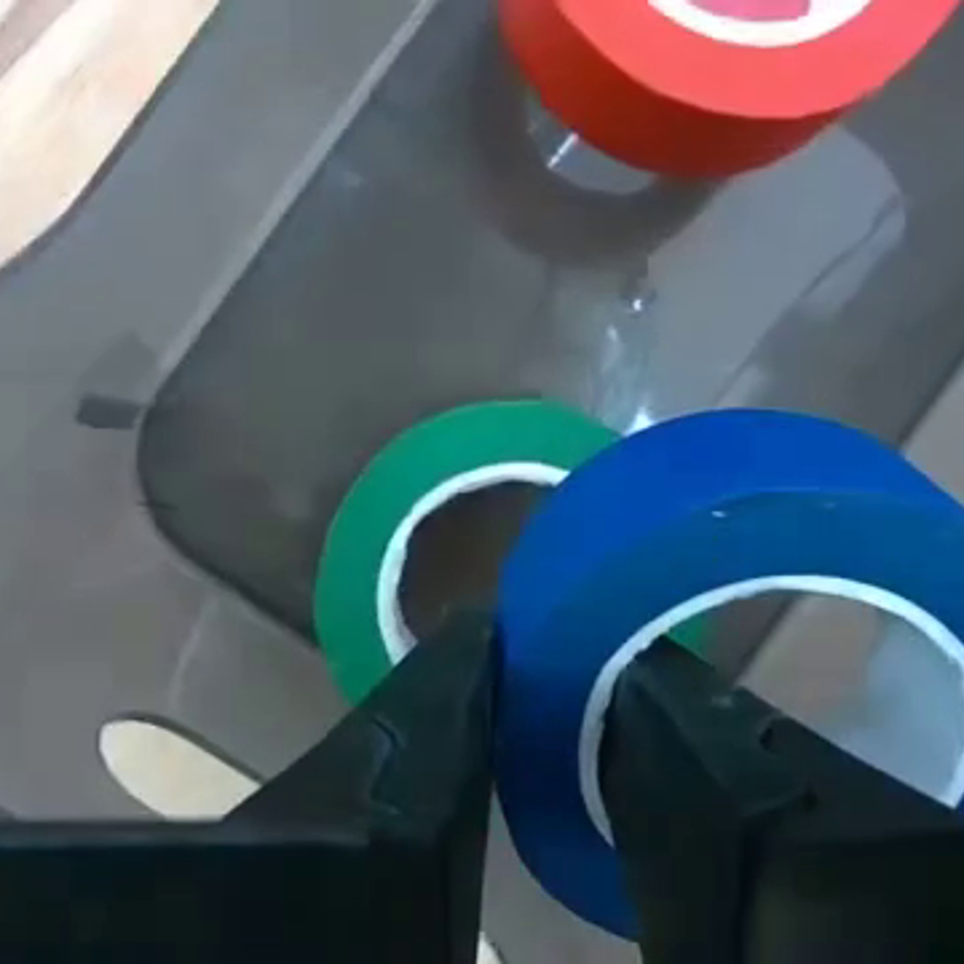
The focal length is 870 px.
<question>If the robot was trying to centre the red roll at column 697, row 84, did its aim overshoot to the right?</question>
<answer>no</answer>
<question>Sliding the green tape at column 494, row 443 away from the blue tape at column 737, row 496? Push it right or left, as the camera sees it?</question>
<answer>left</answer>
<question>If the blue tape at column 737, row 496 were moved slightly rightward in the frame, would it get farther from the green tape at column 494, row 443 in the image?</question>
<answer>yes</answer>
